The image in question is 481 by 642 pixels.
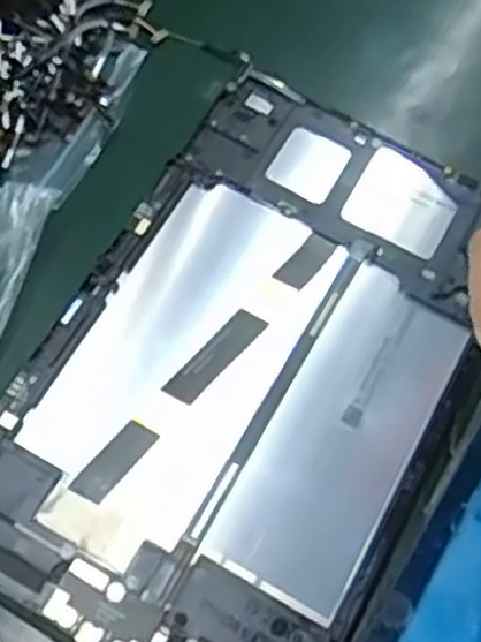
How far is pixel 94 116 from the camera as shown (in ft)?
1.341

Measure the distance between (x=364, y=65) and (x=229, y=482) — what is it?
228 mm

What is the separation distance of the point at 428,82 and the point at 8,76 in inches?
8.00

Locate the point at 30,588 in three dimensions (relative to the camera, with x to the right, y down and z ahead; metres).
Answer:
(-0.072, 0.091, 0.309)

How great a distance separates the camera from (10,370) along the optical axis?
34.1 centimetres

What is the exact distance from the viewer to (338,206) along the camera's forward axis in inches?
14.95

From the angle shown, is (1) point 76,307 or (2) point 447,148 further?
(2) point 447,148

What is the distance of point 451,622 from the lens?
0.473 meters

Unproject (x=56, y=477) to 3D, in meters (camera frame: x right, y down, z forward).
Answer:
(-0.066, 0.056, 0.323)

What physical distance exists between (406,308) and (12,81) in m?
0.210

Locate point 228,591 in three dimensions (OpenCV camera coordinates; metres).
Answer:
(-0.004, 0.093, 0.312)

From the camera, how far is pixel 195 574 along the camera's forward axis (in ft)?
1.026

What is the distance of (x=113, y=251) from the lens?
360 mm

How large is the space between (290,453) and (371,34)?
23.5 centimetres

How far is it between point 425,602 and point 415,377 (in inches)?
7.53

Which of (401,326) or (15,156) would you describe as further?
(15,156)

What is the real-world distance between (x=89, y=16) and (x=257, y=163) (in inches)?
4.90

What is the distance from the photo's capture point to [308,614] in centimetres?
31.2

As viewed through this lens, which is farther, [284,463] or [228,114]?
[228,114]

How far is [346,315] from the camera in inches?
14.14

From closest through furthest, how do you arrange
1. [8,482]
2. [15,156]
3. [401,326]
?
[8,482] → [401,326] → [15,156]

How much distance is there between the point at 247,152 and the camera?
1.261 ft

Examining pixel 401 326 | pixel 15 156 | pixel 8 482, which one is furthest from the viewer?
pixel 15 156
